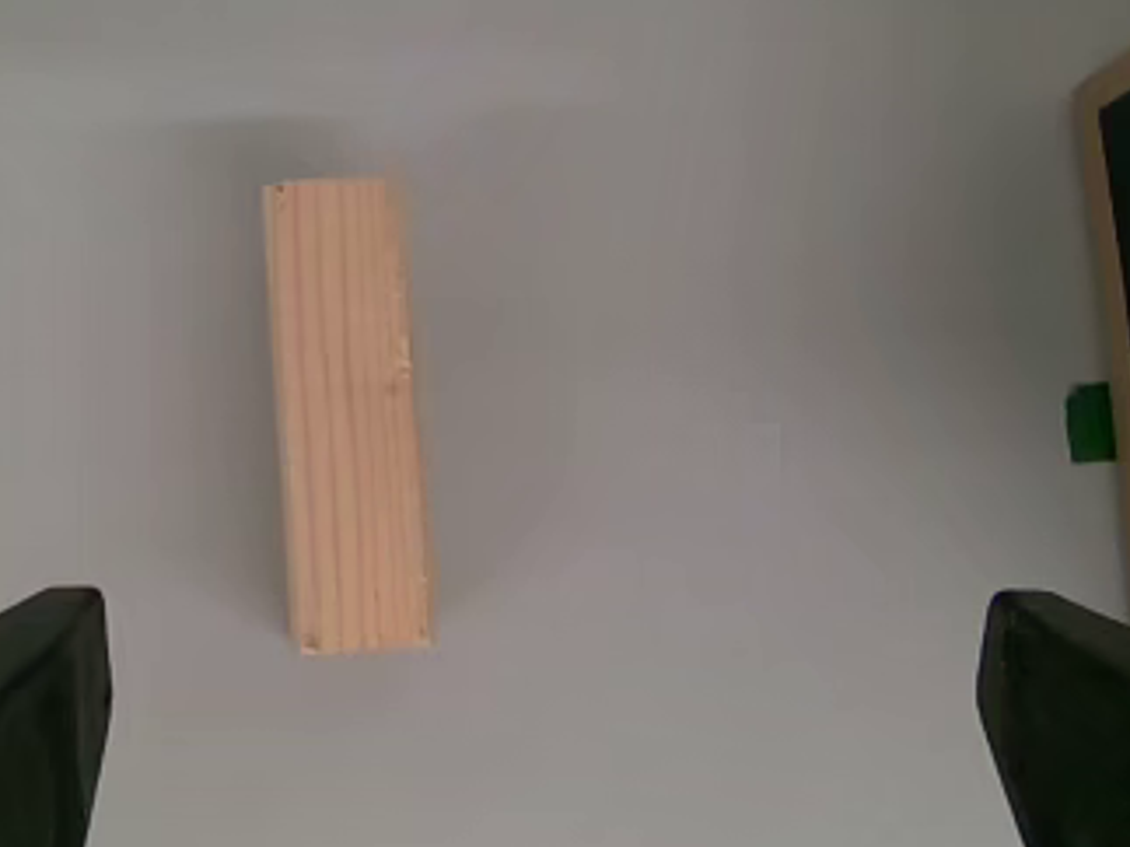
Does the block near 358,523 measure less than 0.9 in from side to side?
No.
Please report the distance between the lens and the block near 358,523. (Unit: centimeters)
35.4 cm.
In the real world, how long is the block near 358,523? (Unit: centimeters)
12.2 cm.
